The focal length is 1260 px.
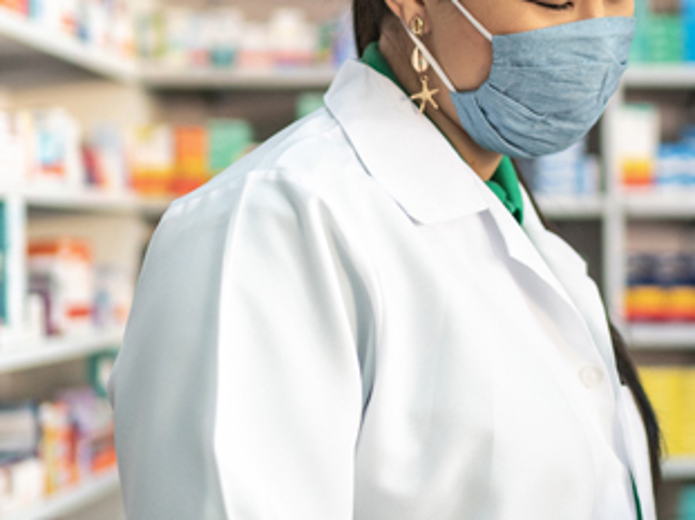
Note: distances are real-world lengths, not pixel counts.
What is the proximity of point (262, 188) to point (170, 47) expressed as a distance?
4.09 m

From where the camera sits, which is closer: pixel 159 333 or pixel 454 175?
pixel 159 333

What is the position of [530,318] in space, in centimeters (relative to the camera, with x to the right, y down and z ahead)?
(18, 6, 120)

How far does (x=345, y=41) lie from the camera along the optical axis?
16.0 ft

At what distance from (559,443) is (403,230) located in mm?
239

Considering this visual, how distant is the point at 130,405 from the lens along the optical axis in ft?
3.45

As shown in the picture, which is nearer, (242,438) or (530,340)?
(242,438)

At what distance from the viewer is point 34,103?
4.96 meters

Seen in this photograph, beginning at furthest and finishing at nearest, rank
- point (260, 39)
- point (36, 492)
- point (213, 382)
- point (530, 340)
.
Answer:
point (260, 39) → point (36, 492) → point (530, 340) → point (213, 382)

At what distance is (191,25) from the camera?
504 cm

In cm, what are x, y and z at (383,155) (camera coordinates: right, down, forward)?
(4, -10, 120)

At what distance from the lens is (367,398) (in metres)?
1.09

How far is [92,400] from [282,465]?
11.8 ft

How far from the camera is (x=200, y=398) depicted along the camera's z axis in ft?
3.24

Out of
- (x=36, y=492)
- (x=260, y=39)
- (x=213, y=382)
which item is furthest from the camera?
(x=260, y=39)

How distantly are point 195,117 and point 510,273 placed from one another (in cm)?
431

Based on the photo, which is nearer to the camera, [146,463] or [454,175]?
[146,463]

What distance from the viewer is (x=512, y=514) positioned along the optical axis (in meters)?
1.09

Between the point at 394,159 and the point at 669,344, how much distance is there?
388cm

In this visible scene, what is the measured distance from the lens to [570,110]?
1.30m

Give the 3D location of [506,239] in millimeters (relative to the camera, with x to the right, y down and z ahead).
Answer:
(154, -19, 1221)

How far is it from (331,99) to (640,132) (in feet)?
11.6

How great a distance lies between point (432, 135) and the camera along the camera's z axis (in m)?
1.25
